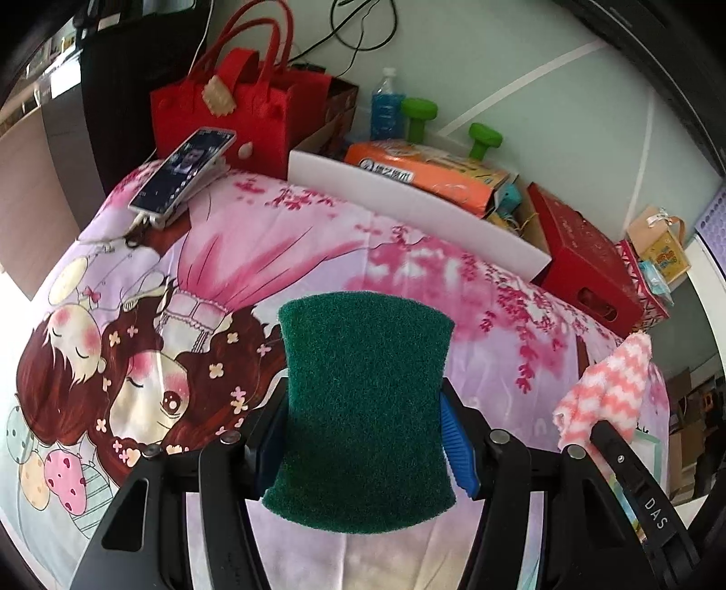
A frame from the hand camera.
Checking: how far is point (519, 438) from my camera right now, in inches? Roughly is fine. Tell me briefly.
Along the camera's viewing axis, point (519, 438) is 9 in out.
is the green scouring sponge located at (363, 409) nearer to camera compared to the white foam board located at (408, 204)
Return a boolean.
true
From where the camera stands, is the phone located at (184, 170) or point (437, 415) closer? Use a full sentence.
Looking at the phone located at (184, 170) and point (437, 415), the camera sits closer to point (437, 415).
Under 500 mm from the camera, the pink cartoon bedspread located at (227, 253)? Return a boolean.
true
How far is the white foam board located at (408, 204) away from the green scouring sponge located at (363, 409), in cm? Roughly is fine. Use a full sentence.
Taking depth into account, the white foam board located at (408, 204) and the green scouring sponge located at (363, 409) are 31 cm apart.
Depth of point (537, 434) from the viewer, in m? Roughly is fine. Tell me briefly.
The range from the camera to point (537, 434) is 0.23 m.
